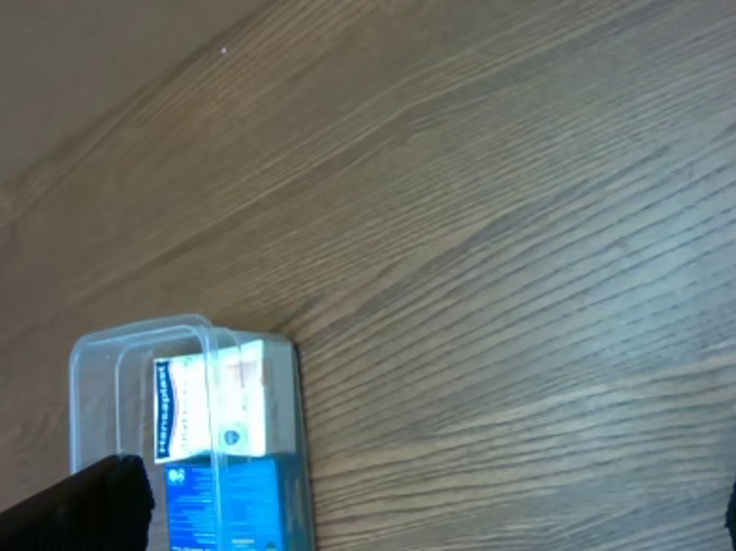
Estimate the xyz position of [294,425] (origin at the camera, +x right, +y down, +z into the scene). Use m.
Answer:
(-0.052, 0.109, 0.450)

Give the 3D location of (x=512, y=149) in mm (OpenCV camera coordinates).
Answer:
(96, -83, 395)

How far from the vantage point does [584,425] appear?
35.7 centimetres

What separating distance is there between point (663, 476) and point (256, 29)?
1.498 feet

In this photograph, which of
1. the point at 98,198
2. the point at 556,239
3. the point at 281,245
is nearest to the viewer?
the point at 556,239

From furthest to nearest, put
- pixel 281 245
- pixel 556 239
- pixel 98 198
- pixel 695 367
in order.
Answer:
pixel 98 198 → pixel 281 245 → pixel 556 239 → pixel 695 367

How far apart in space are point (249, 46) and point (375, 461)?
13.95 inches

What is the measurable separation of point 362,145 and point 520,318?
17.7 cm

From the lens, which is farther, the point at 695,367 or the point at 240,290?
the point at 240,290

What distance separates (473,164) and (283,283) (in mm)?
176

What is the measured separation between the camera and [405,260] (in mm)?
430

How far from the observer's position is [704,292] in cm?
32.8

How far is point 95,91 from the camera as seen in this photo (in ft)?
1.908

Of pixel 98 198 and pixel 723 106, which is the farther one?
pixel 98 198

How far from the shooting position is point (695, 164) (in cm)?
33.5

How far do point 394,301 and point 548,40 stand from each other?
0.204 meters

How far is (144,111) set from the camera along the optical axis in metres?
0.587

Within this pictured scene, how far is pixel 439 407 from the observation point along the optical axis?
407 mm

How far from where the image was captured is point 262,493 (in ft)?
1.410

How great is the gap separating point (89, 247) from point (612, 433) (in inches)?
19.63

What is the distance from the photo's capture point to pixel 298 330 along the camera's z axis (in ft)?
1.552

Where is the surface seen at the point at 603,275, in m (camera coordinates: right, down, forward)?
(0.143, 0.000, 0.358)

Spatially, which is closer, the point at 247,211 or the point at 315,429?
the point at 315,429
